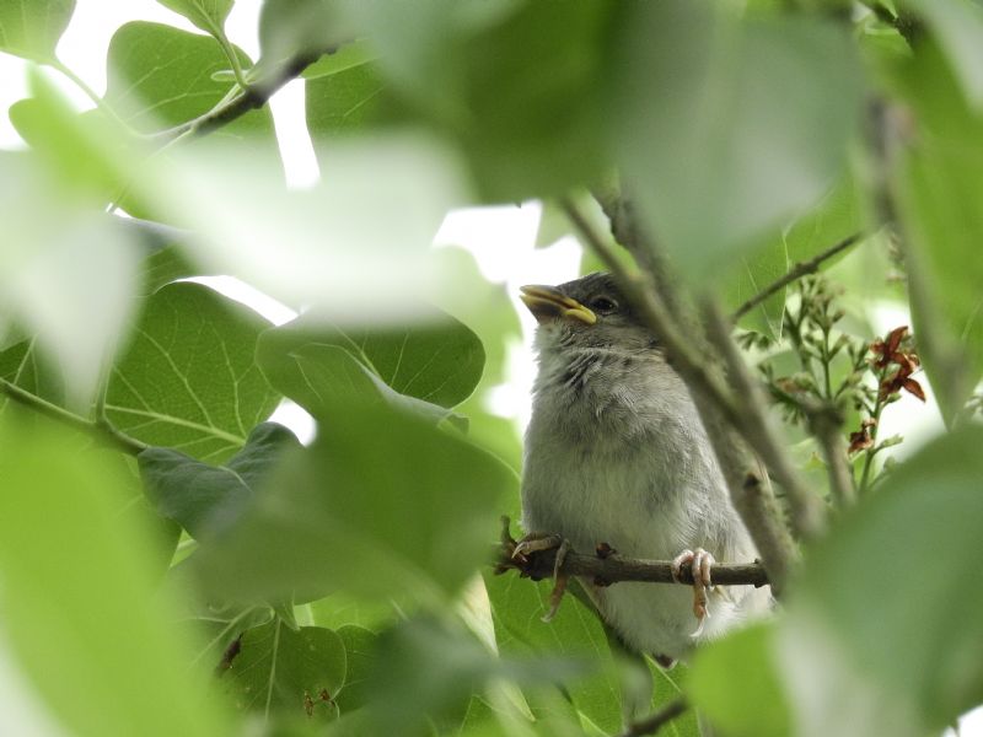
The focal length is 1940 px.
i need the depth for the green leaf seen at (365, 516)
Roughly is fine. 42 cm
